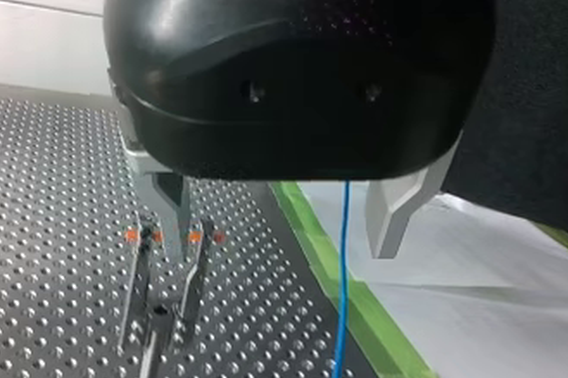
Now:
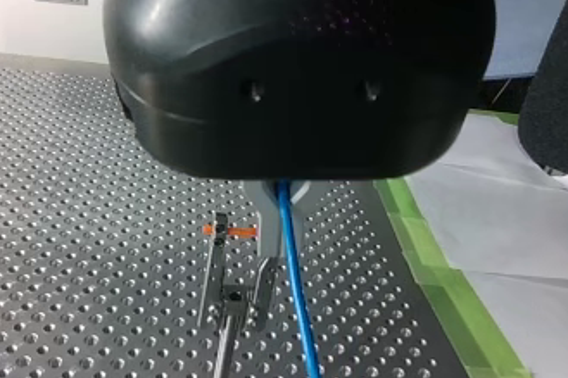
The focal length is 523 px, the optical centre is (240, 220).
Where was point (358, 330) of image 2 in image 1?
[275, 345]
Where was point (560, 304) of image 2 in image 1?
[454, 310]
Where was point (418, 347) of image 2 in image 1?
[334, 359]
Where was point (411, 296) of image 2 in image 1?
[322, 308]
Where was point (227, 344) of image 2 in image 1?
[151, 364]
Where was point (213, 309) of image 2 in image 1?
[136, 326]
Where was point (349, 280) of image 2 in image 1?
[263, 296]
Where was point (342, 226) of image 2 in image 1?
[252, 245]
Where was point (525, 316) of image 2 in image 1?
[426, 323]
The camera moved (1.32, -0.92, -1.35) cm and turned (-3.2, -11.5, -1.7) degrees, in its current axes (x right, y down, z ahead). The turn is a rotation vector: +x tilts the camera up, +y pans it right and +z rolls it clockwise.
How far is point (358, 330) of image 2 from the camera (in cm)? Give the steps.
Match in image 1: (275, 345)
Lens distortion: small
With the camera's turn undone = (275, 345) rotated by (3.2, 11.5, 1.7) degrees = (379, 321)
Parallax in x = 379 − 358 = 21 px
Pixels from centre = 379 − 240 = 139 px
Depth = (focal length × move right − pixels from centre × move ahead) / parallax = (523 × 1.32 − 139 × (-1.35)) / 21 = (690.36 − (-187.65)) / 21 = 878.01 / 21 = 41.8 cm
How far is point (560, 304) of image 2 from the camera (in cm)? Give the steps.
Match in image 1: (454, 310)
Lens distortion: small
With the camera's turn undone = (454, 310) rotated by (3.2, 11.5, 1.7) degrees = (584, 297)
Parallax in x = 584 − 560 = 24 px
Pixels from centre = 584 − 240 = 344 px
Depth = (focal length × move right − pixels from centre × move ahead) / parallax = (523 × 1.32 − 344 × (-1.35)) / 24 = (690.36 − (-464.4)) / 24 = 1154.76 / 24 = 48.1 cm
